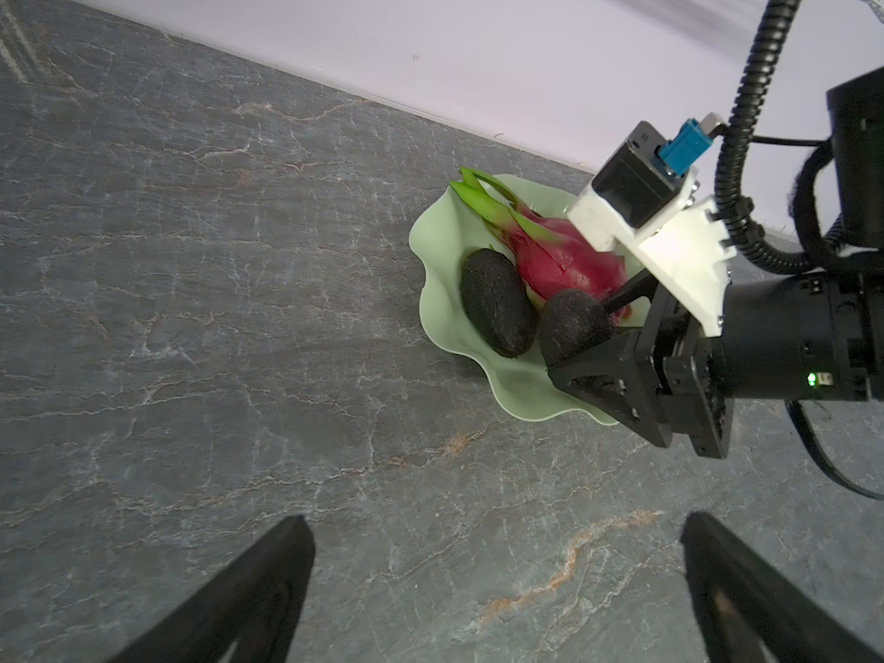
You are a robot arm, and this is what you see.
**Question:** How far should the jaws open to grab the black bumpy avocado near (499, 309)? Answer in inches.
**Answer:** 2.1 in

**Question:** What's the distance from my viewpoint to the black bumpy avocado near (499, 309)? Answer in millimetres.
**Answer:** 298 mm

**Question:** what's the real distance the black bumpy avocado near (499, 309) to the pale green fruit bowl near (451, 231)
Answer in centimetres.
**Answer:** 7.5 cm

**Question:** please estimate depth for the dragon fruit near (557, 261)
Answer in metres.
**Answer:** 0.298 m

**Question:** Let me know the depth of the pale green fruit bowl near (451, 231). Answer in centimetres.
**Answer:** 31.3 cm

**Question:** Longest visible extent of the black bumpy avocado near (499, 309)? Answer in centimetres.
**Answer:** 9.1 cm

